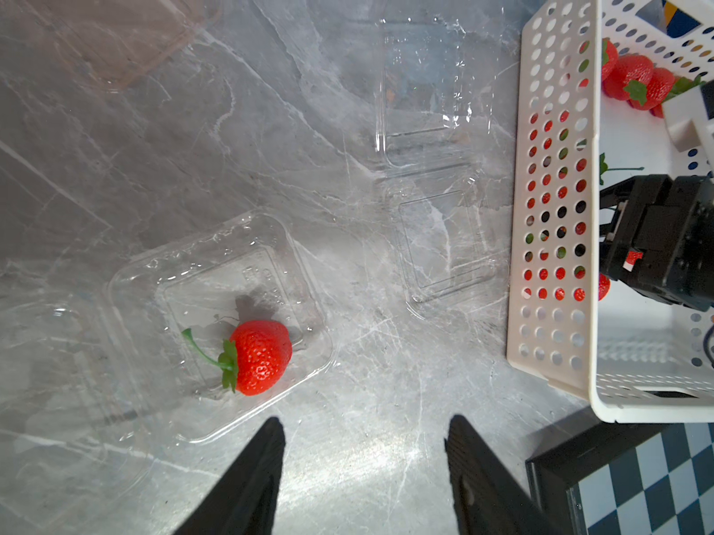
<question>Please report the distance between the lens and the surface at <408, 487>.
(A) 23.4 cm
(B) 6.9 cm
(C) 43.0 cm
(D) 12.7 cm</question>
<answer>A</answer>
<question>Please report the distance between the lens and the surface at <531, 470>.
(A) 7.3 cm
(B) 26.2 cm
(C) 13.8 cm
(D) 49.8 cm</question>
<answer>B</answer>
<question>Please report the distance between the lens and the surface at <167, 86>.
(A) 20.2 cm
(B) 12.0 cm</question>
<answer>A</answer>
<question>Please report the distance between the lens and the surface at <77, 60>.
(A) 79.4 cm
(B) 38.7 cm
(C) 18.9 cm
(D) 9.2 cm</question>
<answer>C</answer>
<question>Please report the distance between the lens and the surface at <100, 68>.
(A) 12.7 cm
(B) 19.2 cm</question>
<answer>B</answer>
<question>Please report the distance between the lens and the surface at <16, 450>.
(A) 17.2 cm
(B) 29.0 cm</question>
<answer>A</answer>
